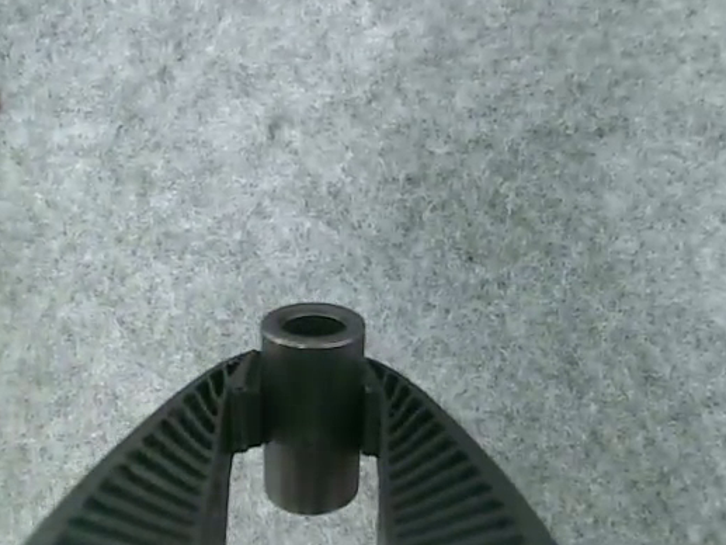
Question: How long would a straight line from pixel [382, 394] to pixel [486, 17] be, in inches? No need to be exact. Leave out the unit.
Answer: 6

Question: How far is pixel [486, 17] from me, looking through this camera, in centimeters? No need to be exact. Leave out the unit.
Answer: 22

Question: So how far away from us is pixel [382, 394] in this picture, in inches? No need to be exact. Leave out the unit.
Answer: 5

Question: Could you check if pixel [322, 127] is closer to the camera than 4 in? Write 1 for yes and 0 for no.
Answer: 0

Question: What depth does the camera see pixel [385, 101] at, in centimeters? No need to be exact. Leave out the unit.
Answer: 22

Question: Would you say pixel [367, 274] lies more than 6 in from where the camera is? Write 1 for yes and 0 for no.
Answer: 1

